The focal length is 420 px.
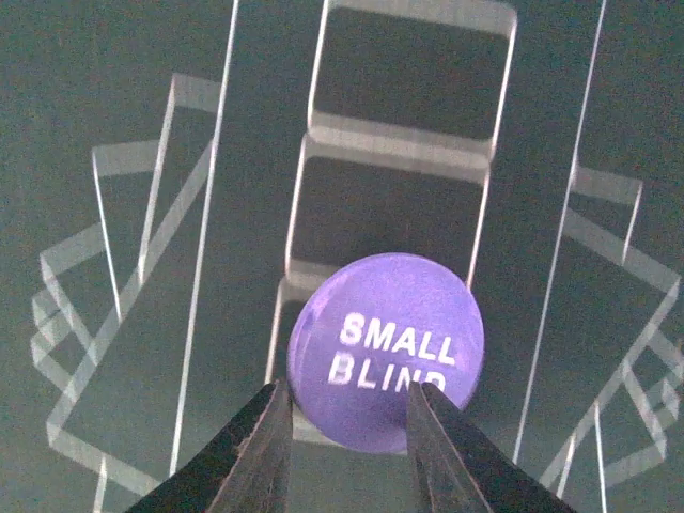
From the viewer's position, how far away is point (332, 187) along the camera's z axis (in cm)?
10.0

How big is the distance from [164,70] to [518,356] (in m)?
0.110

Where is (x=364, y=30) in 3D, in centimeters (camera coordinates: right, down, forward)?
(0.6, -5.3, 9.7)

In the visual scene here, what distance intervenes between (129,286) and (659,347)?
0.133m

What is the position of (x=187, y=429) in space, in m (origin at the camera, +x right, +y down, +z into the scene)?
(-0.038, 0.043, 0.104)

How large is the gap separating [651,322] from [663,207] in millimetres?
29

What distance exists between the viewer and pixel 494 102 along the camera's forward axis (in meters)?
0.099

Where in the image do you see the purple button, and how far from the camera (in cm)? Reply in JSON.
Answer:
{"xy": [385, 343], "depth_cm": 9.0}

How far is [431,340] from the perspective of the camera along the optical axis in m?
0.092

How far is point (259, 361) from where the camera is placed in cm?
10.3

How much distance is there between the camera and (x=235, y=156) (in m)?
0.099

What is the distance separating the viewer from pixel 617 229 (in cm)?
10.2

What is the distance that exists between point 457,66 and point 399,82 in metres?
0.014

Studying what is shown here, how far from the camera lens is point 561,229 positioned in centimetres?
10.2

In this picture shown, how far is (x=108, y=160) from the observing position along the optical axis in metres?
0.098
